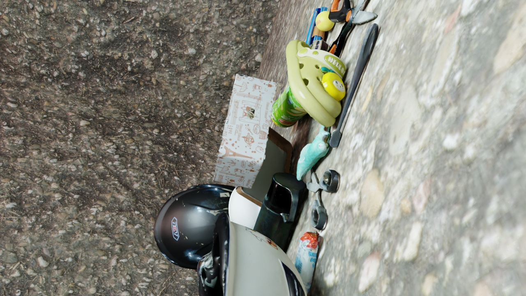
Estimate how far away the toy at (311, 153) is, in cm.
62.1
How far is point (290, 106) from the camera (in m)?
0.75
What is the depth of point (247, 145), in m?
0.68
